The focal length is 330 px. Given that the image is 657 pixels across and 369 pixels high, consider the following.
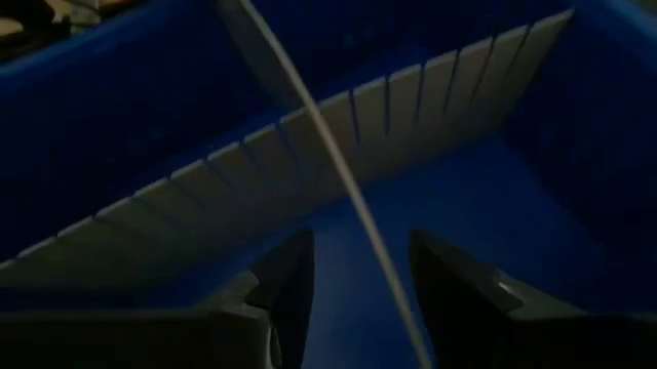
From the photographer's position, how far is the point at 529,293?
0.065 meters

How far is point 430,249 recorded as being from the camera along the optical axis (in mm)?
88

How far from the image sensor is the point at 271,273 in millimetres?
73

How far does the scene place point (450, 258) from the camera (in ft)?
0.267

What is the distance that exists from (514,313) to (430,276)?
0.031m

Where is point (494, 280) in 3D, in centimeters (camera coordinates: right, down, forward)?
(3.5, 2.0, 7.0)

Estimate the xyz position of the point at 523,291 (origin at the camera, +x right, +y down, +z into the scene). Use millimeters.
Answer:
(38, 21, 66)

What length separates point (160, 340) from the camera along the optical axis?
0.035m

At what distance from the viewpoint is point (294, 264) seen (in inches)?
3.13

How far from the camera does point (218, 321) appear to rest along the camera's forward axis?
0.040 m

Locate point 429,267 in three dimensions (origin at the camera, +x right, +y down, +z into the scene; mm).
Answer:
(27, 21, 88)

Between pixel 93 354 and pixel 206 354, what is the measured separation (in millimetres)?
12

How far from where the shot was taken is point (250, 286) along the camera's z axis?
0.220 ft

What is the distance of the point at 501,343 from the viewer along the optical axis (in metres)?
0.060
